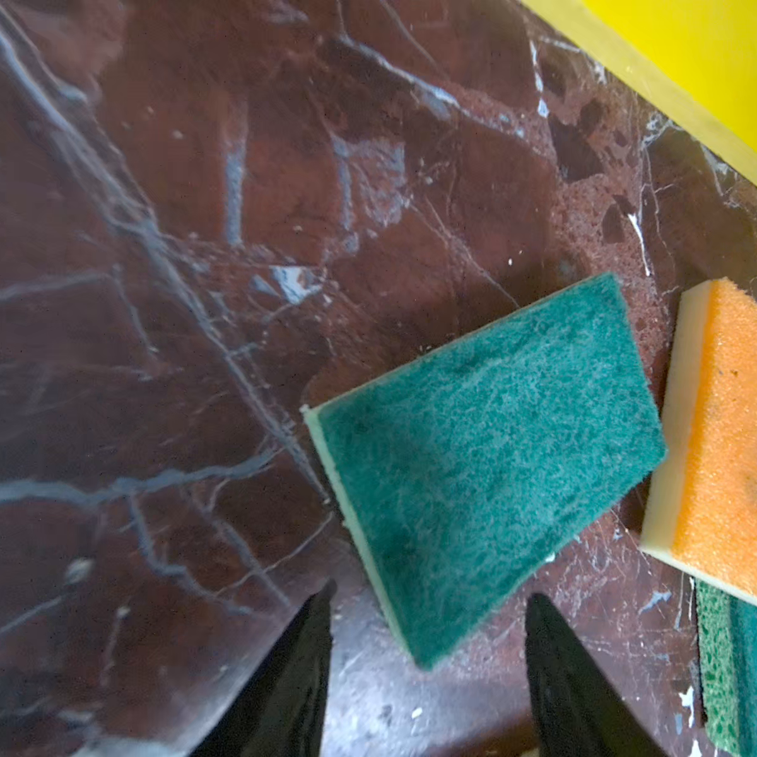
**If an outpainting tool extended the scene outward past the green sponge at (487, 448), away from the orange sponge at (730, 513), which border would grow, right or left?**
left

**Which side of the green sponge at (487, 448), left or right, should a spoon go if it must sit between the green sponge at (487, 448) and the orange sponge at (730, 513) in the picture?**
right

